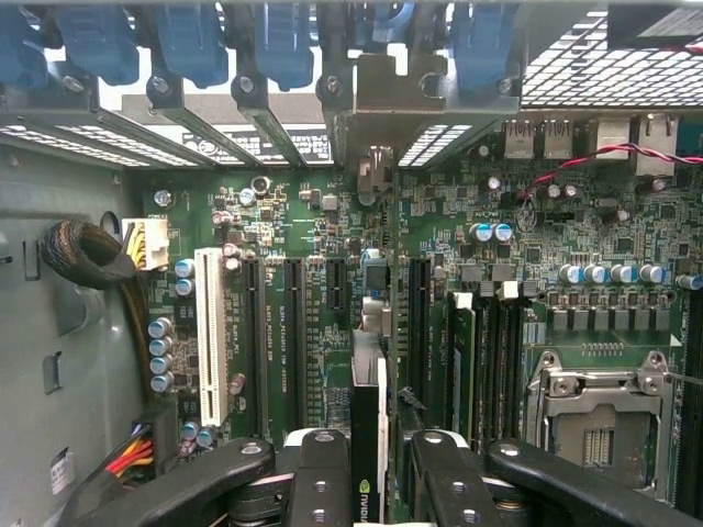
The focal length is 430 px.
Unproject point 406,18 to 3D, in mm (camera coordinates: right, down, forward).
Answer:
(12, -52, 90)

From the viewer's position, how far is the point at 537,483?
0.088 meters

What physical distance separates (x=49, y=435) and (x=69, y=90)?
0.126 metres

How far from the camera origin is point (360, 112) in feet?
0.332

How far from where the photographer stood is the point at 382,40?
0.311 feet

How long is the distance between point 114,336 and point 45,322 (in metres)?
0.047

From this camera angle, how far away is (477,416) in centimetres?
22.0

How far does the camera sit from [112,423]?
0.648 feet

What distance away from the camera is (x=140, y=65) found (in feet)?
0.320

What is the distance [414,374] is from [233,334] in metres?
0.093

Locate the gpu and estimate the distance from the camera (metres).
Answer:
(365, 423), 0.122 metres

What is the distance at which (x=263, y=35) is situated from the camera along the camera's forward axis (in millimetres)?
87

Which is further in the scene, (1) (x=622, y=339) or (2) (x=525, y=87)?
(1) (x=622, y=339)

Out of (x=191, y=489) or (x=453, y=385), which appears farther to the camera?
(x=453, y=385)

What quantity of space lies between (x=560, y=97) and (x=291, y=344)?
16.0cm

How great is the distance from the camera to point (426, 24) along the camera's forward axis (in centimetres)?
9.2

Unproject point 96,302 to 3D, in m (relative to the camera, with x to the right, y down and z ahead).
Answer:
(-0.106, 0.014, 0.179)

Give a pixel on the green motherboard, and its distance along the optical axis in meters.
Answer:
(275, 220), 0.213 meters

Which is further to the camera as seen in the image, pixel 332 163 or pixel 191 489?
pixel 332 163
